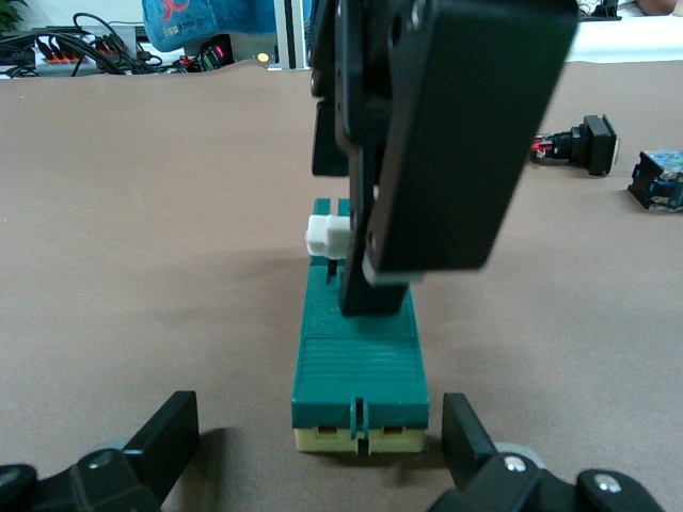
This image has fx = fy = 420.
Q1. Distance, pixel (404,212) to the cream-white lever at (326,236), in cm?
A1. Straight-line distance, pixel (404,212) to the cream-white lever at (326,236): 4.5 cm.

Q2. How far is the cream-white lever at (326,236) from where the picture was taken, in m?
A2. From where the picture was taken, the cream-white lever at (326,236) is about 0.145 m away.

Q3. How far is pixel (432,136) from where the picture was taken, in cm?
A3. The distance between the lens and pixel (432,136) is 9.5 cm.

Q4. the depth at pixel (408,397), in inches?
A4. Seen from the camera, pixel (408,397) lies at a depth of 5.0 in.

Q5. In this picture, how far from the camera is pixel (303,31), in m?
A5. Looking through the camera, pixel (303,31) is about 0.613 m away.

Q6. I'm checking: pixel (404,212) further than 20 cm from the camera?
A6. No

